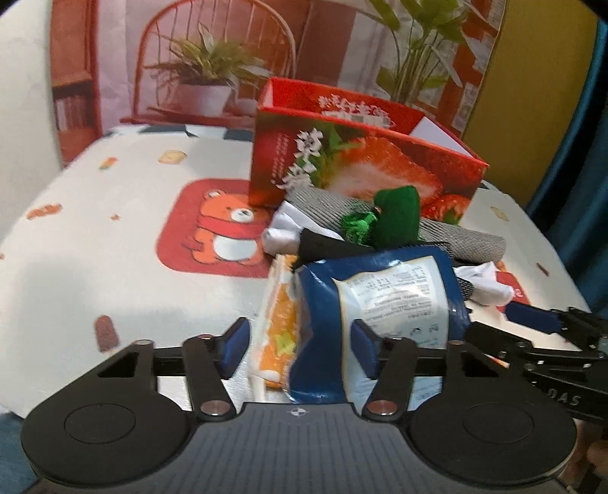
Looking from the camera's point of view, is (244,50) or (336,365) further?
(244,50)

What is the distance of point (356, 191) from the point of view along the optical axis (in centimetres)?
33.3

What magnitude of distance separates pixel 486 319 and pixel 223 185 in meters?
0.382

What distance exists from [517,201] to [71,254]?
1020 mm

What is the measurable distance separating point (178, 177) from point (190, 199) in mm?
62

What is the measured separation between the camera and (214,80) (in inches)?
22.62

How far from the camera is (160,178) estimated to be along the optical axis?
0.362 metres

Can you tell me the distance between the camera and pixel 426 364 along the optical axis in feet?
0.284

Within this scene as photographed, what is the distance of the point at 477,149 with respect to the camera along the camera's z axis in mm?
669

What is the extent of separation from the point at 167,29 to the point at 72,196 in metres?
0.483

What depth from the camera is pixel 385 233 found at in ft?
0.890

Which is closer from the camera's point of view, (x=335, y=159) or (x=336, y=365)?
(x=336, y=365)

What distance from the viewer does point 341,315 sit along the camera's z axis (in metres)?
0.174

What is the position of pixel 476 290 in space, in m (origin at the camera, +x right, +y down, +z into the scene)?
(0.205, 0.040, 0.281)

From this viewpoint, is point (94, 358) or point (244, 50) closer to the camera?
point (94, 358)

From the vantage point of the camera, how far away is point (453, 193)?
333 millimetres

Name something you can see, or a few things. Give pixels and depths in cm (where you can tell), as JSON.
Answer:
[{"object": "blue snack bag", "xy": [380, 304]}, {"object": "white cartoon-print cloth", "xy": [114, 228], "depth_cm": 27.6}, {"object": "red strawberry box", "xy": [365, 163], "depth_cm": 30.7}, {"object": "orange packet", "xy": [279, 323], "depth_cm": 21.8}, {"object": "grey rolled cloth", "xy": [448, 232], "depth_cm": 31.2}]

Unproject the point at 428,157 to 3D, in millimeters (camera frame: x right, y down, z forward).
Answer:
(154, -117, 298)
